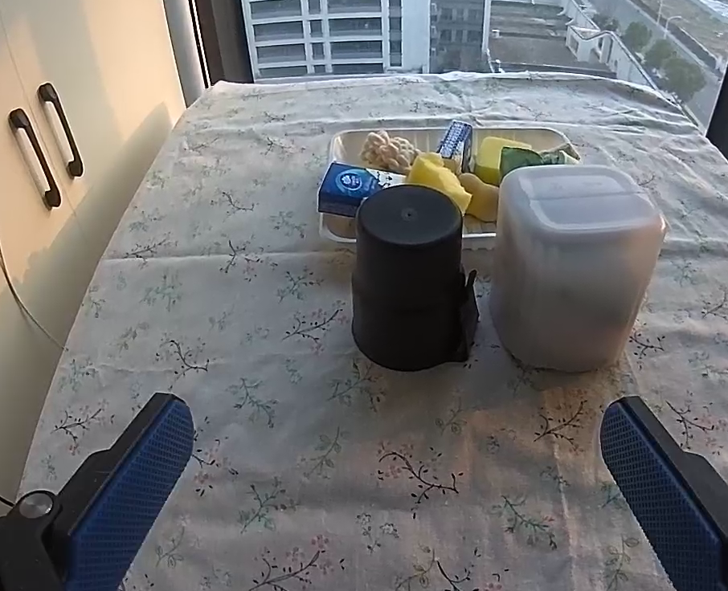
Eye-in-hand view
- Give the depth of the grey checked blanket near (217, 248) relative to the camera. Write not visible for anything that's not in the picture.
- not visible
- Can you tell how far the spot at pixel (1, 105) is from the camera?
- 39.2 cm
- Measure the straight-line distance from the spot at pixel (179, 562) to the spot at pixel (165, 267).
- 28.0 cm
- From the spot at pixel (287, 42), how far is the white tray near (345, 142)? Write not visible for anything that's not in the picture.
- 59.8 cm
